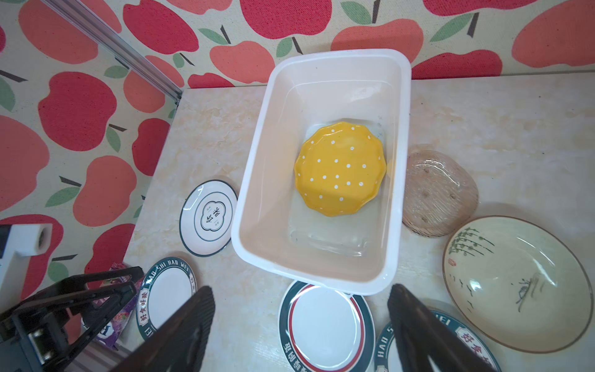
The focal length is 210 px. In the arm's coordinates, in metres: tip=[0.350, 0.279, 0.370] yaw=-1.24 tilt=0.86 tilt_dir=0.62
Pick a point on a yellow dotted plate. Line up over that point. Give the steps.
Yellow dotted plate: pixel (339, 167)
Going straight down, the gripper lands at: (347, 271)
Gap right in the image ≈ -0.013 m
Gap up in the image ≈ 0.186 m
Image right, in the arm's axes = (cos(yaw), sin(yaw)) = (cos(-1.24), sin(-1.24)) = (0.325, -0.946)
Image up, in the arm's axes = (-sin(yaw), cos(yaw)) = (0.946, 0.325)
Move = gap right · image right + gap up · image up = -0.013 · (0.325, -0.946) + 0.186 · (0.946, 0.325) = (0.172, 0.073) m
Target = tip + move = (0.350, 0.279) + (0.172, 0.073) = (0.522, 0.352) m
Distance to move = √(0.172² + 0.073²) = 0.187 m
Lined up before the move (within 0.02 m)? 0.187 ≥ 0.02, so no
